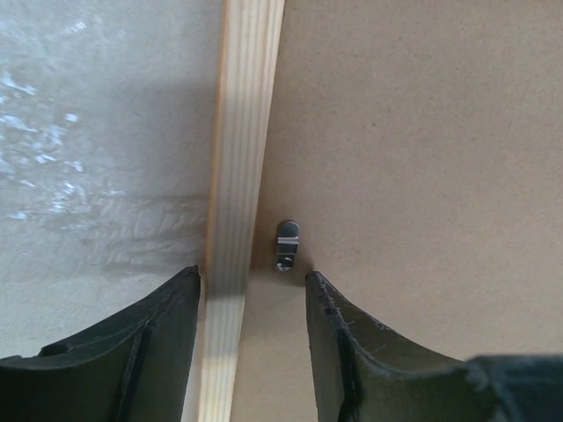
Operator: For this image, is the camera closer to the surface at (526, 133) or not, when compared with the surface at (47, 151)?
Robot: no
Operator: For this image, is the camera closer to the surface at (196, 156) or not, when compared with the surface at (541, 240)?
Robot: yes
Operator: Give the 3D distance separating the surface at (541, 240) and the surface at (270, 185). Answer in cm. Digits only.
Robot: 13
